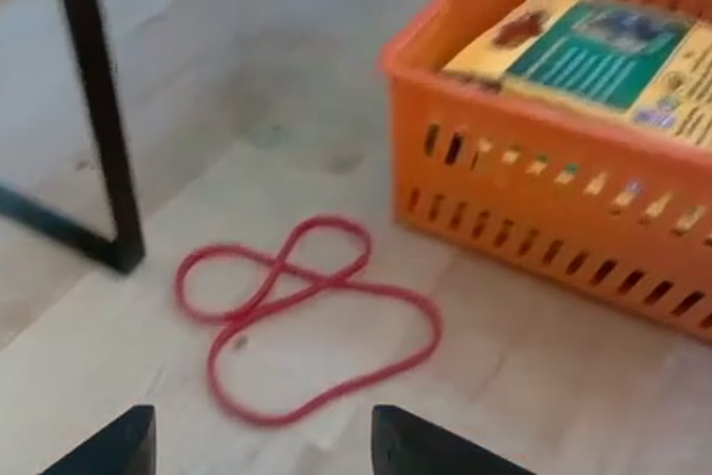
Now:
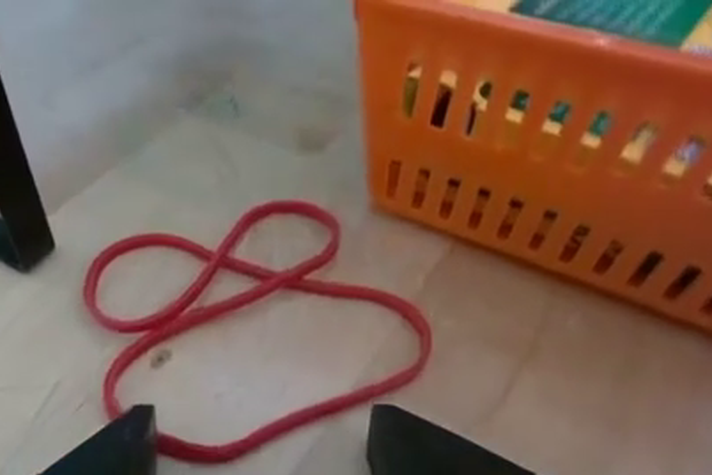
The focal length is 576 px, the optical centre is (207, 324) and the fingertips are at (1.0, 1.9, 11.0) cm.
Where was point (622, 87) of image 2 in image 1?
[585, 149]
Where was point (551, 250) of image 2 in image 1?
[534, 257]
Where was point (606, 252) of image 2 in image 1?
[575, 259]
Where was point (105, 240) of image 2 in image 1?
[186, 248]
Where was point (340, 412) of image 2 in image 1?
[375, 383]
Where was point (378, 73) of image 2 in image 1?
[404, 125]
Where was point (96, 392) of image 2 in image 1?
[197, 372]
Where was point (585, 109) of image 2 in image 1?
[559, 160]
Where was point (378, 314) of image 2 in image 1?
[402, 308]
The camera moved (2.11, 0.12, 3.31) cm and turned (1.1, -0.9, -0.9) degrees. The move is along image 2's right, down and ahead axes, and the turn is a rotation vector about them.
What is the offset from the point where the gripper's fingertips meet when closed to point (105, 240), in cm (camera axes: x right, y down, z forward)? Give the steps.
Match in image 1: (186, 248)
Lens distortion: small
With the camera's turn undone = (186, 248) rotated by (-1.1, 0.9, 0.9) degrees = (196, 259)
Parallax in x = 196 − 105 = 91 px
Pixels from centre = 196 − 207 = -11 px
Depth = (focal length × move right − pixels from centre × move ahead) ÷ parallax = (576 × 2.11 − (-11) × 3.31) ÷ 91 = (1215.36 − (-36.41)) ÷ 91 = 1251.77 ÷ 91 = 13.8 cm
Right of the camera = (x − centre x) × depth ÷ focal length = (105 − 207) × 13.8 ÷ 576 = -2.4 cm
Down from the camera = (y − centre y) × depth ÷ focal length = (240 − 324) × 13.8 ÷ 576 = -2.0 cm
Offset = (right, down, depth) − fingertips = (-2.4, -2.0, 13.8) − (1.0, 1.9, 11.0) = (-3.4, -3.9, 2.8) cm
Between the fingers? no
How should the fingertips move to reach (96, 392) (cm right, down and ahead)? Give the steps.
Match in image 1: (197, 372)
Lens distortion: small
With the camera's turn undone = (197, 372) rotated by (-1.1, 0.9, 0.9) degrees = (205, 383)
Parallax in x = 205 − 96 = 109 px
Pixels from centre = 205 − 207 = -2 px
Depth = (focal length × move right − pixels from centre × move ahead) ÷ parallax = (576 × 2.11 − (-2) × 3.31) ÷ 109 = (1215.36 − (-6.62)) ÷ 109 = 1221.98 ÷ 109 = 11.2 cm
Right of the camera = (x − centre x) × depth ÷ focal length = (96 − 207) × 11.2 ÷ 576 = -2.2 cm
Down from the camera = (y − centre y) × depth ÷ focal length = (392 − 324) × 11.2 ÷ 576 = 1.3 cm
Offset = (right, down, depth) − fingertips = (-2.2, 1.3, 11.2) − (1.0, 1.9, 11.0) = (-3.2, -0.6, 0.2) cm
Between the fingers? maybe
